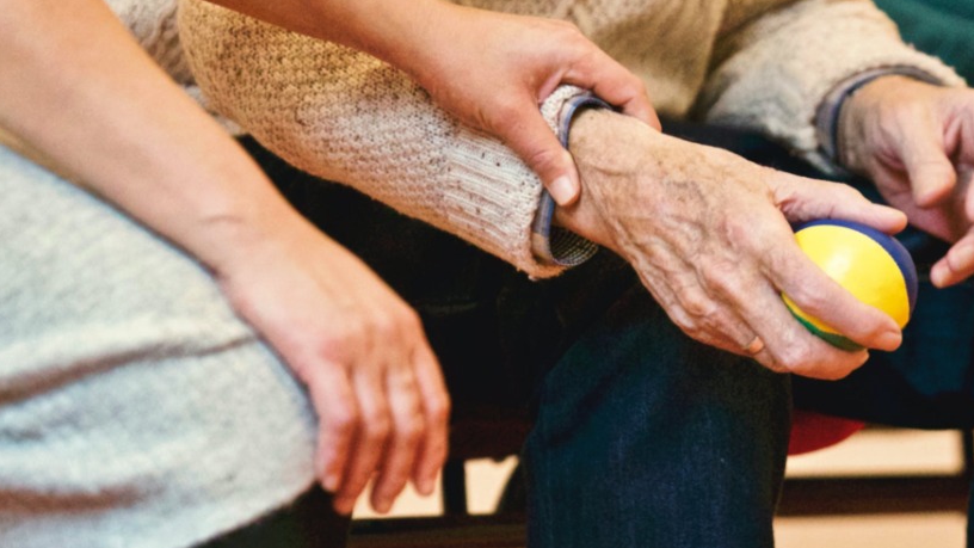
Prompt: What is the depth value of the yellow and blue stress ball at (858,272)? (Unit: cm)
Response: approx. 82.0 cm

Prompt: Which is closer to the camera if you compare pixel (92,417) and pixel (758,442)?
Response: pixel (92,417)

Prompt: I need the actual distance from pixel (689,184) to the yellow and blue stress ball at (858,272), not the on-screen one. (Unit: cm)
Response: approx. 8.7 cm

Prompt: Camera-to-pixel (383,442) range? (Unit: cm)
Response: approx. 73.8 cm

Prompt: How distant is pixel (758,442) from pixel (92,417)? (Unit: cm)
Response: approx. 33.2 cm

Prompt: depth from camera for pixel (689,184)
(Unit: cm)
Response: approx. 83.7 cm

